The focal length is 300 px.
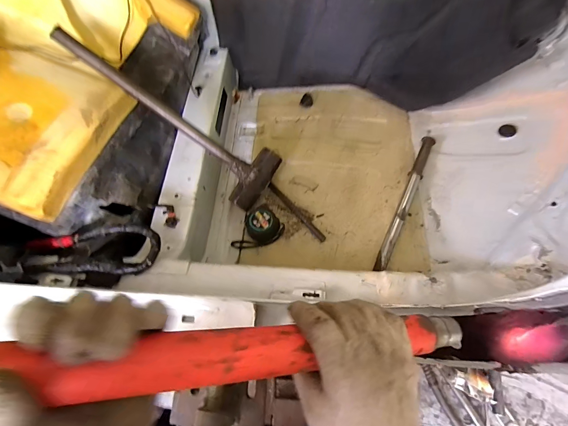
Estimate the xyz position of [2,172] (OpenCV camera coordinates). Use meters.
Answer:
(-0.446, -0.064, 0.475)

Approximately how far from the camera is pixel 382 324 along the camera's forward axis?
0.861ft

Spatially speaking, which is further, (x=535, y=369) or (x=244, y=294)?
(x=244, y=294)

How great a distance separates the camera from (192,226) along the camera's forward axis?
0.55 meters

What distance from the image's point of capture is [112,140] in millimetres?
534

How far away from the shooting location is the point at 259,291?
45.0cm

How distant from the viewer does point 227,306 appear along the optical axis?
0.45 m

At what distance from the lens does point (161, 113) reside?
21.66 inches

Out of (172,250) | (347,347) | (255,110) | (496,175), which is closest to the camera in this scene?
(347,347)

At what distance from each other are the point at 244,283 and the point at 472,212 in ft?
1.45

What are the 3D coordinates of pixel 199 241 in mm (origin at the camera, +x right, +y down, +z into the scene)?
(-164, 56, 580)

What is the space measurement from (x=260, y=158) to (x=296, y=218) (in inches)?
5.75

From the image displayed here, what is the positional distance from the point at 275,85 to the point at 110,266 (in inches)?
22.84

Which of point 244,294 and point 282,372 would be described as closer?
point 282,372

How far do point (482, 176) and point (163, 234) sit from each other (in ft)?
2.02

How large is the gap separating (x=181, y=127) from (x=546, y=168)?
66.1 cm

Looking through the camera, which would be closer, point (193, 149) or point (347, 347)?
point (347, 347)

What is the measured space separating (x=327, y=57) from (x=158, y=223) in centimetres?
54.7

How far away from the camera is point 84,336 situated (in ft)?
0.59

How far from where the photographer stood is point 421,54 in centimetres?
63.9

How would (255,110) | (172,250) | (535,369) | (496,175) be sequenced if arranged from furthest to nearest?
1. (255,110)
2. (496,175)
3. (172,250)
4. (535,369)

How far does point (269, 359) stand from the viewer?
24.0 centimetres

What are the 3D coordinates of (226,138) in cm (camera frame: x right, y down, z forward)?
(-13.8, -17.8, 71.9)
